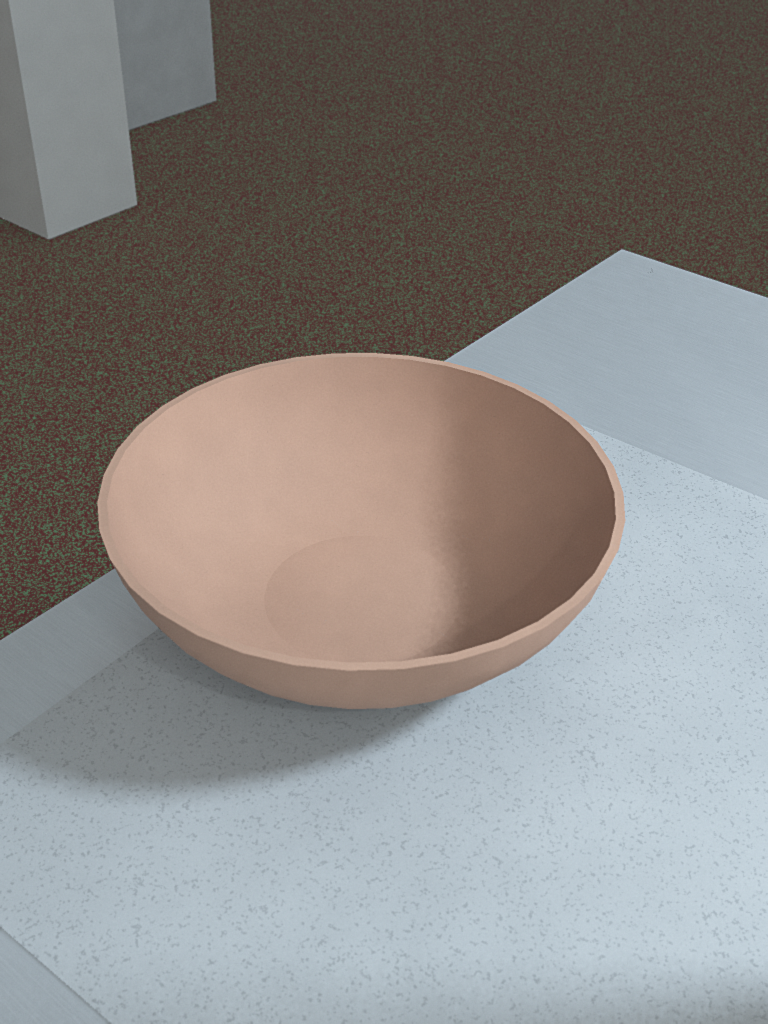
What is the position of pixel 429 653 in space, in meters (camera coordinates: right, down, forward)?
(0.015, 0.048, 0.397)

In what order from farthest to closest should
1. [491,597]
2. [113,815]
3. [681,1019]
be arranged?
[491,597] > [113,815] > [681,1019]

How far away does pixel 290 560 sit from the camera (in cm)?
43.5

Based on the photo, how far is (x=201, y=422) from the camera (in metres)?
0.437

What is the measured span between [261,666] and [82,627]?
0.110 m

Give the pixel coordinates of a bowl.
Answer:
(361,526)

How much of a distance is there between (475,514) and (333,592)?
0.065 m

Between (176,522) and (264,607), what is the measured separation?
44mm

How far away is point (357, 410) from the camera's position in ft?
1.515

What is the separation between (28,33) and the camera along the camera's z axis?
1.900 metres

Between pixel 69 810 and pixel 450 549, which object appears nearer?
pixel 69 810

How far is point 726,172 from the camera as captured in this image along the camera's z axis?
2.420 metres

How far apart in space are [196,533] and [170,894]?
140 mm

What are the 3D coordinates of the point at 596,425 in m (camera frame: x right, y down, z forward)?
(0.094, -0.038, 0.519)

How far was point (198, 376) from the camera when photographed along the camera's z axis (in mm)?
1742

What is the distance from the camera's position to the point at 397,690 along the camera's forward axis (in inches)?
13.01

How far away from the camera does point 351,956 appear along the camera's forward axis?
0.312 meters

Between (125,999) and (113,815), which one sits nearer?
(125,999)
